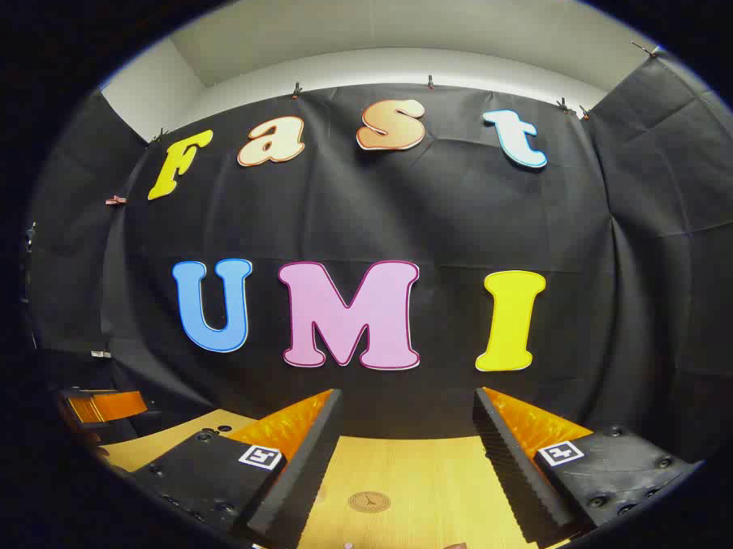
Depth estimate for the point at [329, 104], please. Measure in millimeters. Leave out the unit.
713
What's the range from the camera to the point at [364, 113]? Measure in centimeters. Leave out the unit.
69.7
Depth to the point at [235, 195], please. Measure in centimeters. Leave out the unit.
70.1
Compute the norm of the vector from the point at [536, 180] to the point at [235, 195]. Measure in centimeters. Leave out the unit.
91.3
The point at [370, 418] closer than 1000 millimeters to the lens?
Yes.
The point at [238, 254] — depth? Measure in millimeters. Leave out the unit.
685
